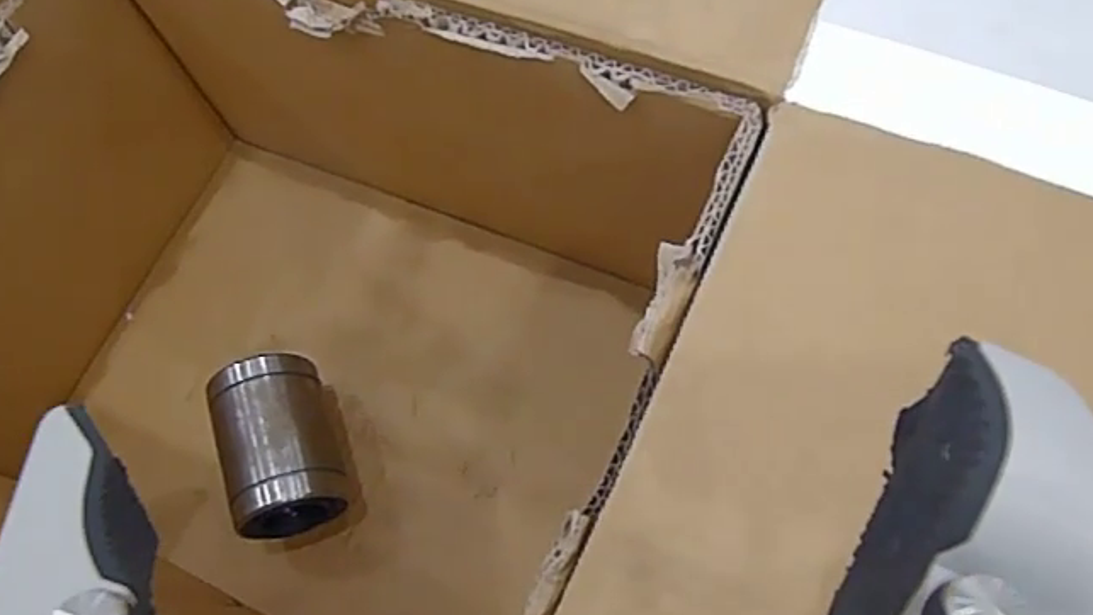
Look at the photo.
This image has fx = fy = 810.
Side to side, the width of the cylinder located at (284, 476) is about 50 millimetres.
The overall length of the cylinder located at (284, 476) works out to 84 millimetres.
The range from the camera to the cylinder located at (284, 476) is 338 millimetres.
